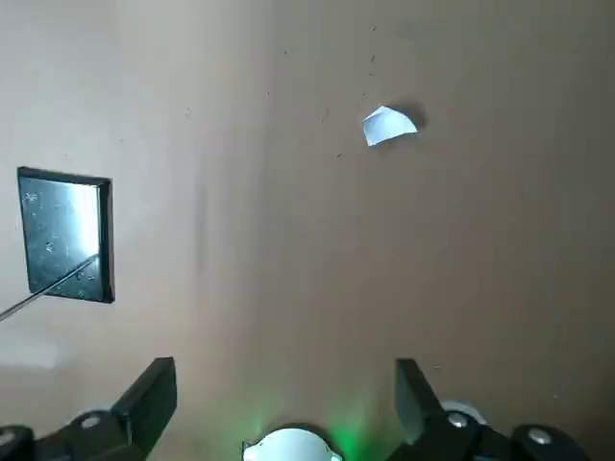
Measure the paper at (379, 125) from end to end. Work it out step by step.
Physical size ~ 6.1 cm
Edge pixels: (364, 130), (407, 117)
Apparent size = sqrt((407 - 364)**2 + (130 - 117)**2) = 45 px
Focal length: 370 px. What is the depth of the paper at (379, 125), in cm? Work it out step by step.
Depth = focal length * physical size / apparent size = 370 * 6.1 / 45 = 50.2 cm
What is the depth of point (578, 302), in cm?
60.8
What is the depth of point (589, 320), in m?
0.62
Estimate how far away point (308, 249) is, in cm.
58.3
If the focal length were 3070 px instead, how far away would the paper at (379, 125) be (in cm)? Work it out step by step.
Depth = focal length * physical size / apparent size = 3070 * 6.1 / 45 = 416.2 cm
